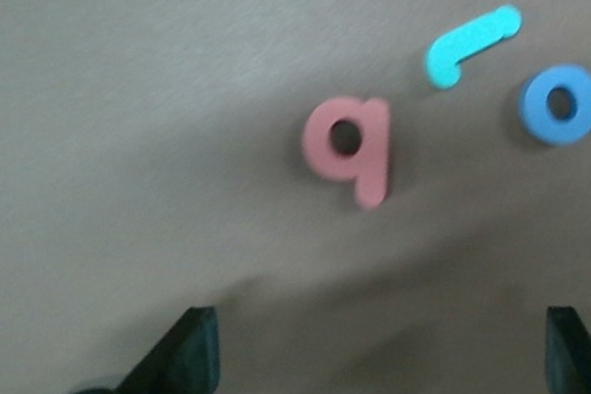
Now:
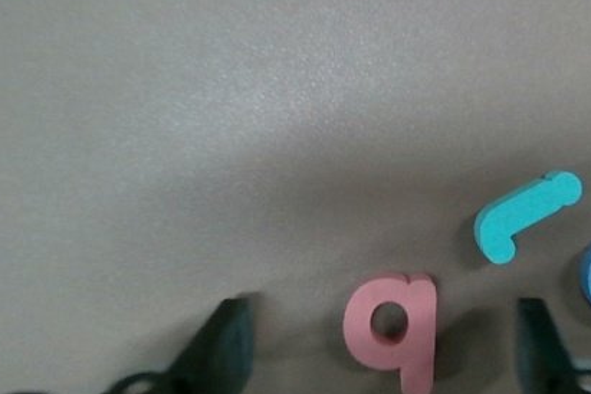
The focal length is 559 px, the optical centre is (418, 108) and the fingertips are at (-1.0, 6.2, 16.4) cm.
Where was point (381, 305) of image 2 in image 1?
[338, 121]
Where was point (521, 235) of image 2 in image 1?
[465, 61]
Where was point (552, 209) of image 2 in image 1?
[494, 38]
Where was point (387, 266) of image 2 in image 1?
[344, 90]
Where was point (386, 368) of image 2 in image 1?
[343, 178]
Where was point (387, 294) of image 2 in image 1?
[344, 112]
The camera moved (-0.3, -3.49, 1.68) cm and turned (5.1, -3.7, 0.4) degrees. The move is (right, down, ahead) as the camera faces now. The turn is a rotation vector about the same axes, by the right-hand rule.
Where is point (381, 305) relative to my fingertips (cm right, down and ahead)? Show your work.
Same point in image 1: (338, 121)
Lens distortion: small
Corrected for the turn = (338, 121) rotated by (-5.1, 3.7, -0.4) degrees = (374, 171)
Shift in y = 171 - 305 = -134 px
Pixels from centre = 171 - 108 = 63 px
Depth = (focal length · move down - pixels from centre · move ahead) / shift = (559 · (-3.49) - 63 · 1.68) / (-134) = (-1950.91 - 105.84) / (-134) = -2056.75 / (-134) = 15.3 cm
Right of the camera = (x - centre x) · depth / focal length = (381 - 418) · 15.3 / 559 = -1.0 cm
Down from the camera = (y - centre y) · depth / focal length = (305 - 108) · 15.3 / 559 = 5.4 cm
From the fingertips = (right, down, depth) - fingertips = (-1.0, 5.4, 15.3) - (-1.0, 6.2, 16.4) = (0.0, -0.8, -1.1) cm
Between the fingers? yes
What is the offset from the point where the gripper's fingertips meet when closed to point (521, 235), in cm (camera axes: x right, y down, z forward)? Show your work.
Same point in image 1: (465, 61)
Lens distortion: small
Corrected for the turn = (465, 61) rotated by (-5.1, 3.7, -0.4) degrees = (501, 110)
Shift in y = 110 - 235 = -125 px
Pixels from centre = 110 - 108 = 2 px
Depth = (focal length · move down - pixels from centre · move ahead) / shift = (559 · (-3.49) - 2 · 1.68) / (-125) = (-1950.91 - 3.36) / (-125) = -1954.27 / (-125) = 15.6 cm
Right of the camera = (x - centre x) · depth / focal length = (521 - 418) · 15.6 / 559 = 2.9 cm
Down from the camera = (y - centre y) · depth / focal length = (235 - 108) · 15.6 / 559 = 3.5 cm
From the fingertips = (right, down, depth) - fingertips = (2.9, 3.5, 15.6) - (-1.0, 6.2, 16.4) = (3.9, -2.7, -0.8) cm
Between the fingers? no
